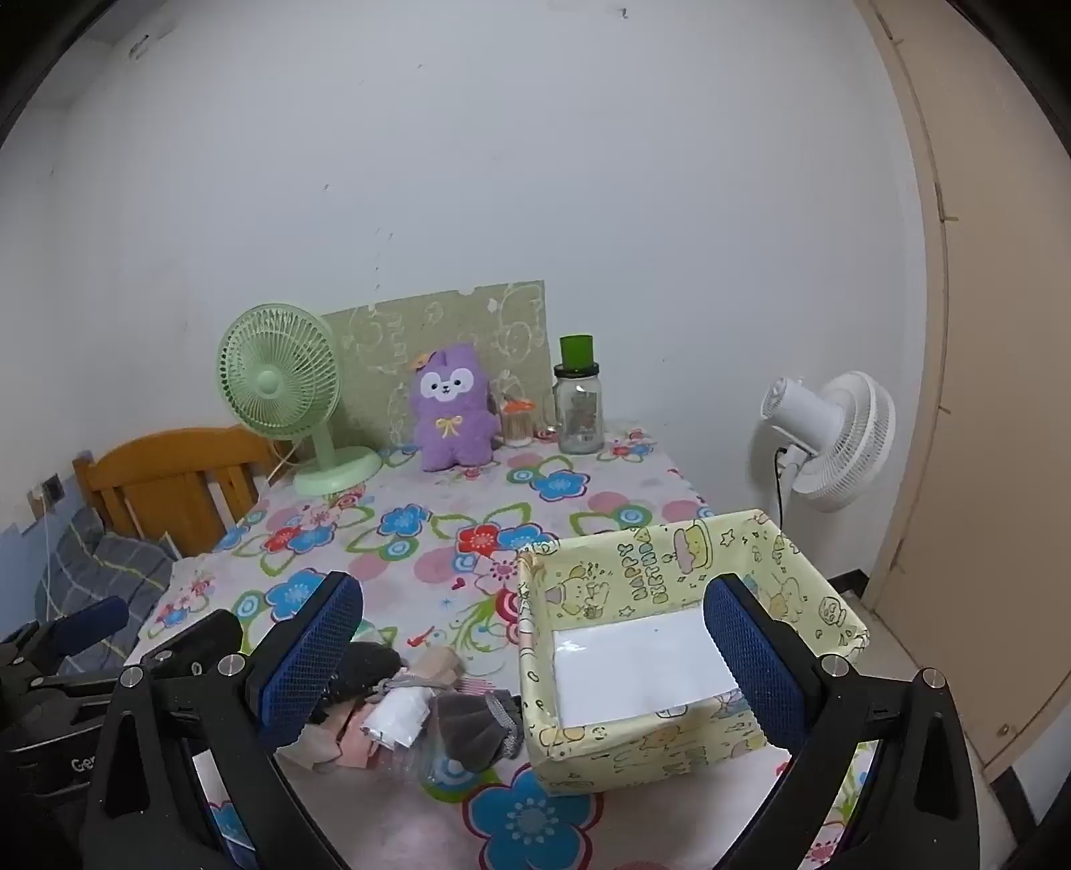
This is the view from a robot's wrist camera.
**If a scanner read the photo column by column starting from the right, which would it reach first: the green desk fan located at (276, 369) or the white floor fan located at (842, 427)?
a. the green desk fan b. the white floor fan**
b.

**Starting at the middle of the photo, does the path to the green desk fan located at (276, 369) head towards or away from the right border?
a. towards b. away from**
b.

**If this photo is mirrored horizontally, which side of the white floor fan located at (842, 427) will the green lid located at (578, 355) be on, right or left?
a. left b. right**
b.

